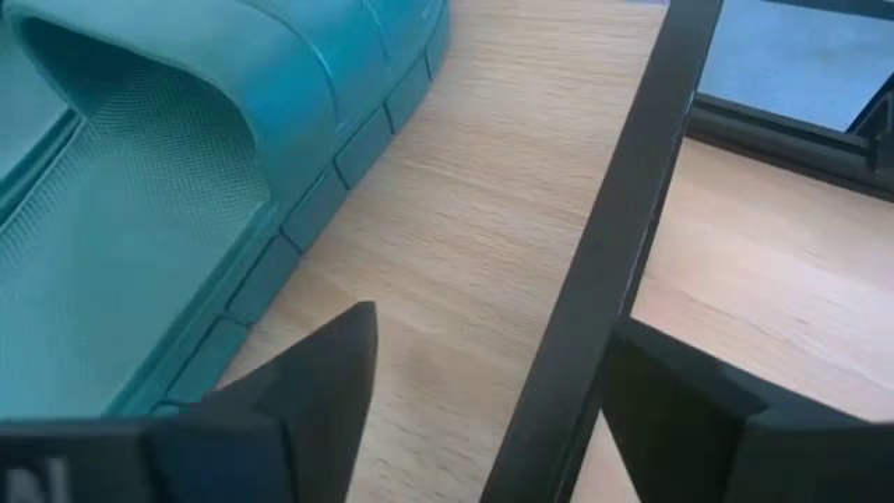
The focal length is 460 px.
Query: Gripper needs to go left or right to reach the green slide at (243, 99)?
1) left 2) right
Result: 1
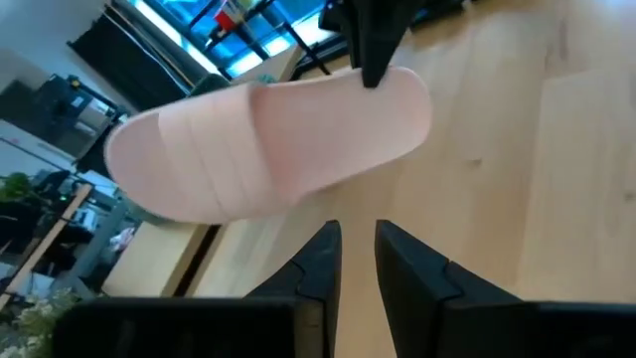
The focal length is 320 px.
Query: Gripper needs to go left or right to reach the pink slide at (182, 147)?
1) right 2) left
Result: 2
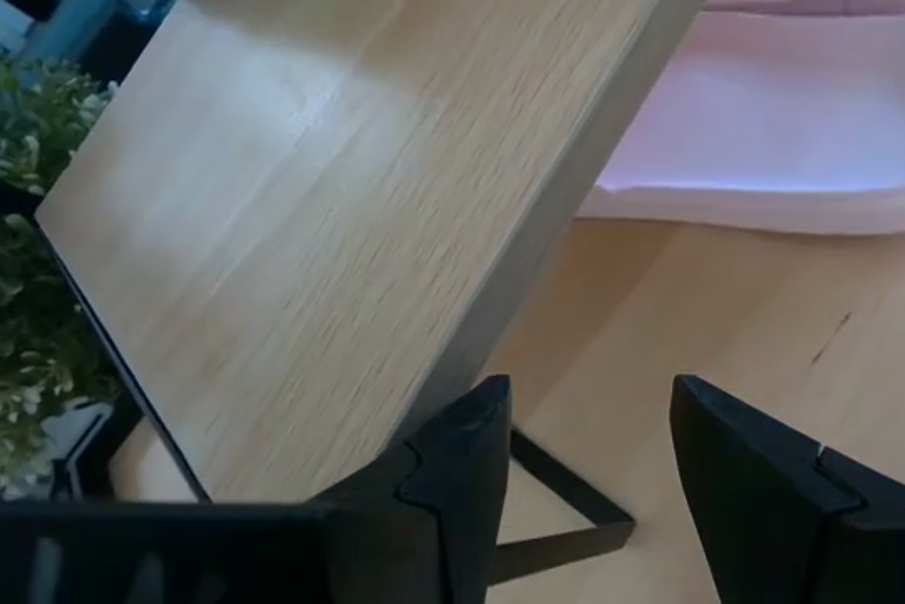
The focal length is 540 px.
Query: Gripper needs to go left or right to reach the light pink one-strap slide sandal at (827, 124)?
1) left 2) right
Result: 2
